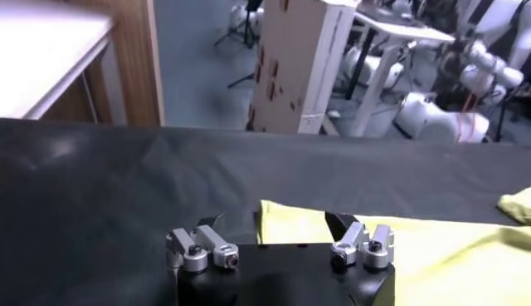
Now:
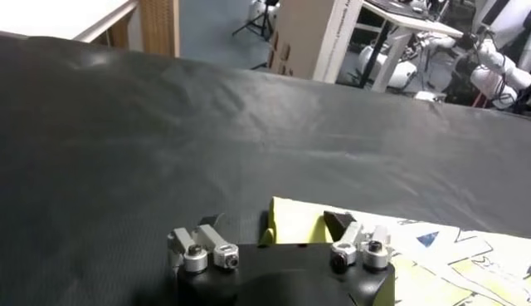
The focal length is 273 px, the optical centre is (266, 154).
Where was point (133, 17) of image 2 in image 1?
[106, 53]
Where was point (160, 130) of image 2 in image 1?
[147, 261]
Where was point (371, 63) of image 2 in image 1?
[359, 66]
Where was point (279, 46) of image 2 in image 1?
[265, 60]
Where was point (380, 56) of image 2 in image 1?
[368, 57]
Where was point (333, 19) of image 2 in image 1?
[324, 37]
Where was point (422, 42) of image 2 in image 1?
[409, 44]
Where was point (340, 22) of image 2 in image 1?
[331, 39]
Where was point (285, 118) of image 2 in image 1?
hidden
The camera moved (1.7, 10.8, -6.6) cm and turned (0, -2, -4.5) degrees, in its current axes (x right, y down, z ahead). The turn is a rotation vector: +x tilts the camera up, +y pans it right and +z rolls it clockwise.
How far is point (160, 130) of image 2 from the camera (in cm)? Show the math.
In image 1: (147, 261)
Lens distortion: small
Without the rotation = (147, 261) rotated by (0, 2, 4.5) degrees = (150, 250)
Shift in y = 250 - 130 = 120 px
Pixels from centre = 250 - 154 = 96 px
Depth = (focal length * move down - pixels from centre * move ahead) / shift = (273 * 10.8 - 96 * (-6.6)) / 120 = (2948.4 - (-633.6)) / 120 = 3582 / 120 = 29.9 cm
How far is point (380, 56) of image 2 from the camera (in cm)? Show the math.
In image 1: (368, 57)
Lens distortion: small
Without the rotation = (368, 57) rotated by (0, 2, 4.5) degrees = (386, 64)
Shift in y = 64 - 56 = 8 px, too small to triangulate
Depth ≈ 259.7 cm
